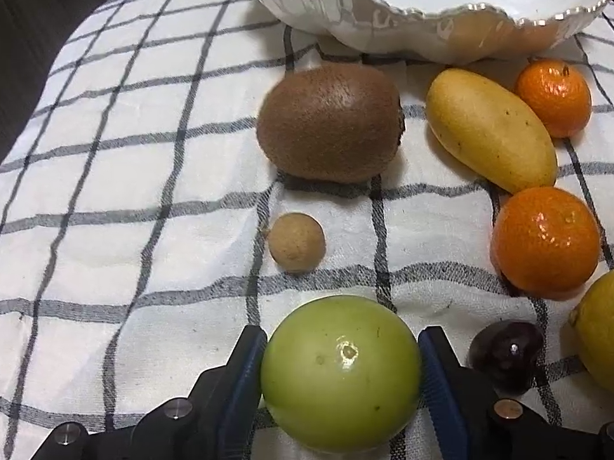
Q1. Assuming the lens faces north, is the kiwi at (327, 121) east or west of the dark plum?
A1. west

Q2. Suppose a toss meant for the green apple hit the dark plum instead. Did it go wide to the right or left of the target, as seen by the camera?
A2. right

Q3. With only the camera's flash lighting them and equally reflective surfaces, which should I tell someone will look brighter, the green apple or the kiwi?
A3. the green apple

